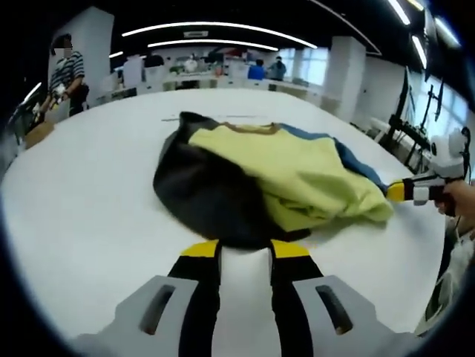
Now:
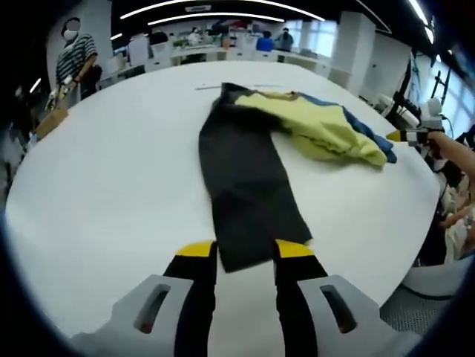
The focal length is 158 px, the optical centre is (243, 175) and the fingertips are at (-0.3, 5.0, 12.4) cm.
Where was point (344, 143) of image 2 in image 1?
[336, 204]
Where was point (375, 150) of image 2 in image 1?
[380, 202]
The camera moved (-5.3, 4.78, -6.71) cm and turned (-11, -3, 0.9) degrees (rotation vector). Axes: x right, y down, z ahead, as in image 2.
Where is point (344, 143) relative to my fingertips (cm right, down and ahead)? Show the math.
Match in image 1: (336, 204)
Lens distortion: too large to triangulate
Depth by eye ≈ 19.4 cm
Right of the camera ≈ 14.9 cm
Down from the camera ≈ -4.7 cm
From the fingertips = (right, down, depth) − fingertips = (14.9, -4.7, 19.4) − (-0.3, 5.0, 12.4) = (15.2, -9.7, 7.0) cm
Is that point where the fingertips would close? no
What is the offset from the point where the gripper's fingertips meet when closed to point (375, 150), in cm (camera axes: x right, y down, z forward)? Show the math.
Match in image 1: (380, 202)
Lens distortion: too large to triangulate
Depth by eye ≈ 20.0 cm
Right of the camera ≈ 23.1 cm
Down from the camera ≈ -4.4 cm
From the fingertips = (right, down, depth) − fingertips = (23.1, -4.4, 20.0) − (-0.3, 5.0, 12.4) = (23.4, -9.4, 7.6) cm
Is that point where the fingertips would close? no
